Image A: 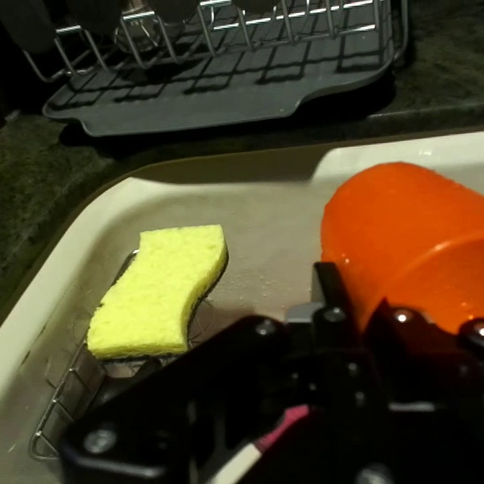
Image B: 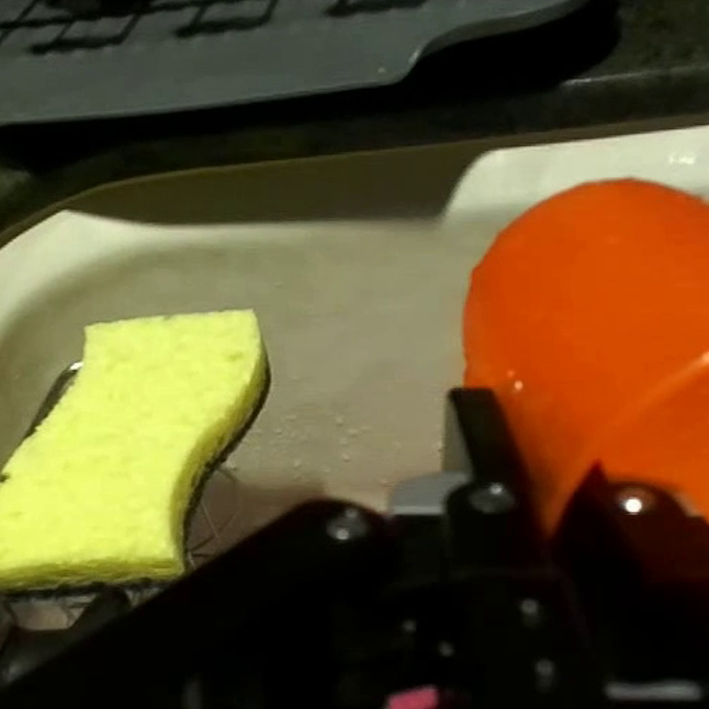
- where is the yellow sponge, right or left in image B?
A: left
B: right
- A
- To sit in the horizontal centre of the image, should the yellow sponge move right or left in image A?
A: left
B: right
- B
